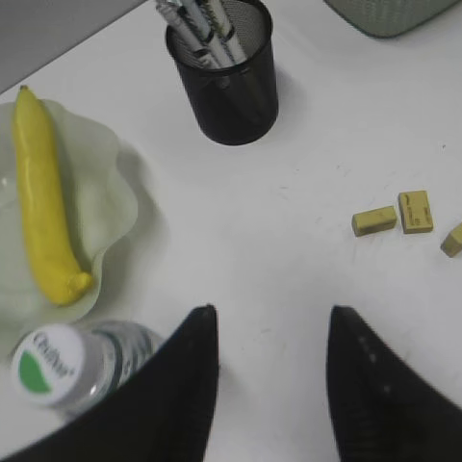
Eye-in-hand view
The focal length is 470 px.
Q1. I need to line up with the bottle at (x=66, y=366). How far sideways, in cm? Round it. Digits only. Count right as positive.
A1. -8

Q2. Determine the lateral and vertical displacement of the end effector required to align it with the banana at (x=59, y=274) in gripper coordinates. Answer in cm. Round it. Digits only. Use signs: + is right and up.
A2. [-15, -9]

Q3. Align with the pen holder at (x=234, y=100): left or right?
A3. left

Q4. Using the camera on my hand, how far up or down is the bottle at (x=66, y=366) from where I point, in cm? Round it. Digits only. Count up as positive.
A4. -5

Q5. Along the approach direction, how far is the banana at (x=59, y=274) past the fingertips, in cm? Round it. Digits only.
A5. 21

